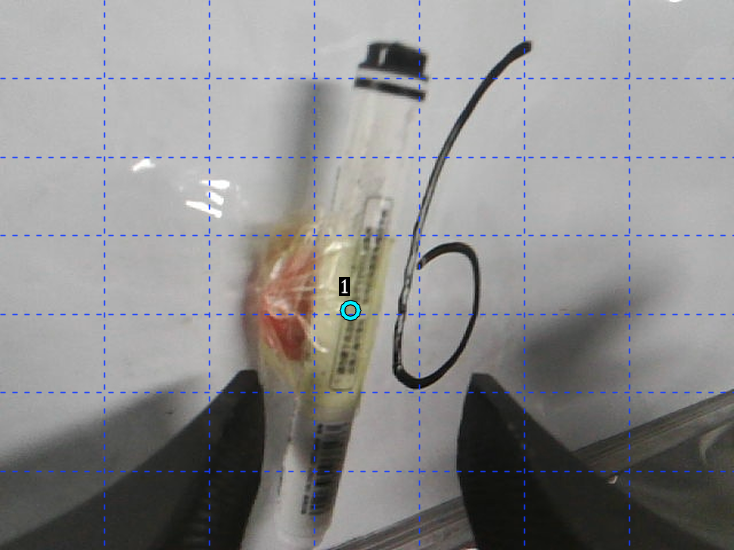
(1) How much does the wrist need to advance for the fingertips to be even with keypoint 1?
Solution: 1.0 centimeters
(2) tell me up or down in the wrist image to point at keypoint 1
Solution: Up
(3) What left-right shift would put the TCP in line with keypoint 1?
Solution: Left by 0.3 centimeters
